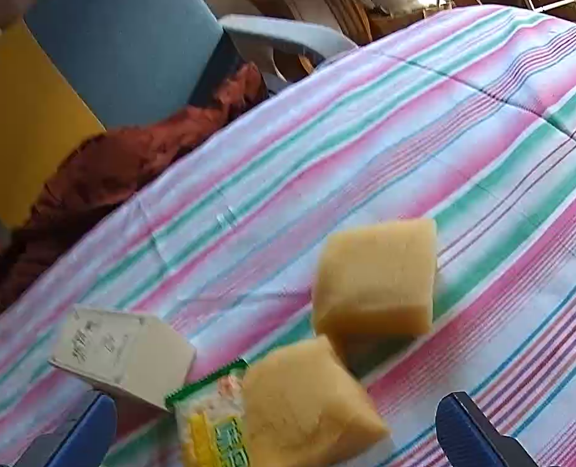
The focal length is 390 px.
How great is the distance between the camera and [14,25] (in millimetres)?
661

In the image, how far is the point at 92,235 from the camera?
417mm

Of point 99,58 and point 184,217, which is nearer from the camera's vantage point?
point 184,217

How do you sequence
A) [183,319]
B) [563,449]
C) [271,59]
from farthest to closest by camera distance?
[271,59] > [183,319] > [563,449]

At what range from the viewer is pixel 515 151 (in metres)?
0.246

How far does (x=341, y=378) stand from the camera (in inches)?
6.34

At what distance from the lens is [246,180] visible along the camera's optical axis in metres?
0.349

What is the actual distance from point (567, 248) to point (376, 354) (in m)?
0.133

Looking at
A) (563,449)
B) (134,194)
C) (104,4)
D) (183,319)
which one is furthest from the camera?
(104,4)

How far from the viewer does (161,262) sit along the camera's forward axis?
326 mm

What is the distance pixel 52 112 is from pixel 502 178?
912mm

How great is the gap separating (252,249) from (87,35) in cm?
78.7

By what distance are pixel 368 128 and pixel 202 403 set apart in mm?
259

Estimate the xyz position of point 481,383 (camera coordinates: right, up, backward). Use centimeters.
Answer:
(9.6, -7.0, -16.1)

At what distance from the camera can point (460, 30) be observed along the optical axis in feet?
1.297

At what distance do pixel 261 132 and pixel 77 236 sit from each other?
29.7 cm

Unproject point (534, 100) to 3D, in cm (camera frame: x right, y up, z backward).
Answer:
(21.2, 12.2, -27.0)

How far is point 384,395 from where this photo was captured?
0.179m

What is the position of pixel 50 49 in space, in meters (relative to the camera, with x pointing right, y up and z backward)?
(-0.544, 0.457, -0.708)

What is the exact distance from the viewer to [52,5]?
678mm

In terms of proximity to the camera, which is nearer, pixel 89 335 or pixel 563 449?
pixel 563 449

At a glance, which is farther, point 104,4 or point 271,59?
point 271,59

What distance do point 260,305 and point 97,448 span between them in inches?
6.74
